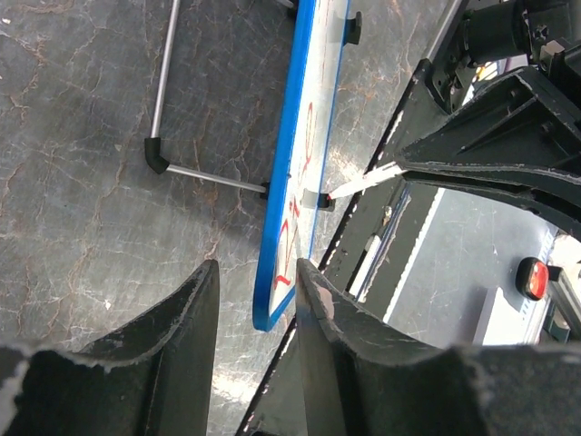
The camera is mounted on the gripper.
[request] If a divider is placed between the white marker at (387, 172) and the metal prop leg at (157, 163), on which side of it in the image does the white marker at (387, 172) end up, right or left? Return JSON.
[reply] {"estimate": "right"}
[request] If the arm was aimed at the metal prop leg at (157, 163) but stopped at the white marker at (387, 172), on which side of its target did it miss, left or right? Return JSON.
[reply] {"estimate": "right"}
